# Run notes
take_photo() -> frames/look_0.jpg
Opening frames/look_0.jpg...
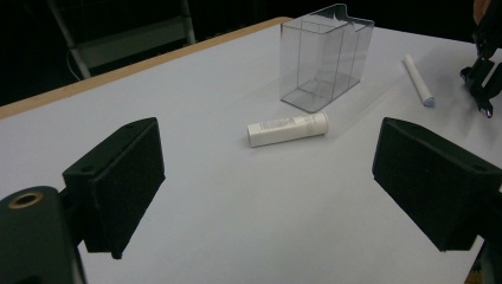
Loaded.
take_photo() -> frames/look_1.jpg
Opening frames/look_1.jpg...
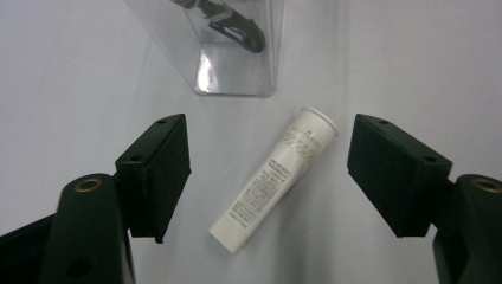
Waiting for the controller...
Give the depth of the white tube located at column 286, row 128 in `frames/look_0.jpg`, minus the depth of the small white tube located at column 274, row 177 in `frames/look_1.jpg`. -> 5.6 inches
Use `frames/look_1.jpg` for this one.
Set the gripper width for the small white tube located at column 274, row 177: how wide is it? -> 0.8 inches
